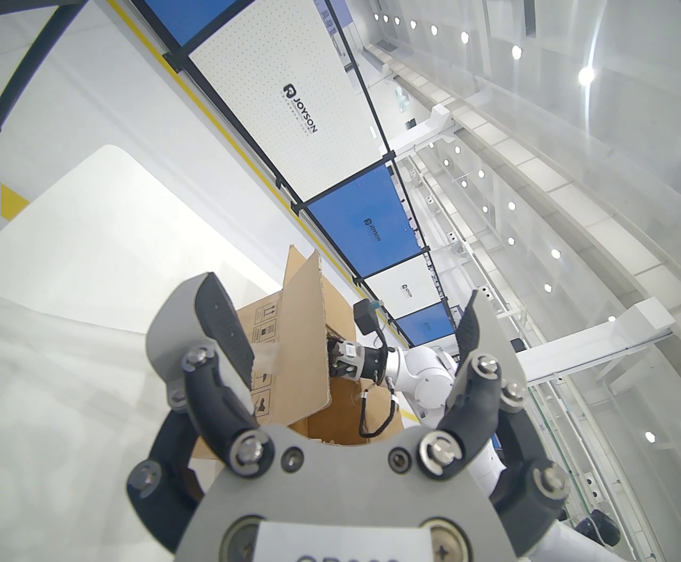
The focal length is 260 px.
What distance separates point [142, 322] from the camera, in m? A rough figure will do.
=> 0.37 meters
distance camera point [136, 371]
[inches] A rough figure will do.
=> 13 inches
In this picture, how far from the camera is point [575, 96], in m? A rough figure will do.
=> 4.54 meters
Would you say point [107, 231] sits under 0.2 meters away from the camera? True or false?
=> false
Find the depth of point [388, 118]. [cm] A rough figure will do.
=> 784 centimeters
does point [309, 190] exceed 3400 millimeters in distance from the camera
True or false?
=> false
